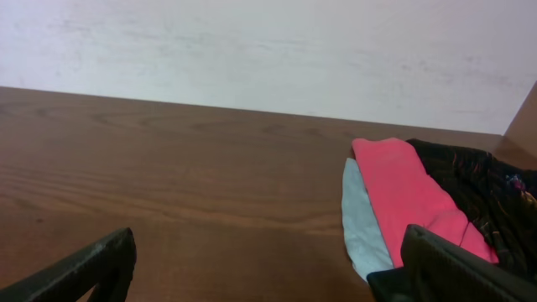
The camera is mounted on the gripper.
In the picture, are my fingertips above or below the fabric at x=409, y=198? Below
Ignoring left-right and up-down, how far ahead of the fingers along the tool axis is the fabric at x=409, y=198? 9.3 inches
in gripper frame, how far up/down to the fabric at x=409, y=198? 5.5 inches down
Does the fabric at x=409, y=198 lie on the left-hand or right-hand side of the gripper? Right
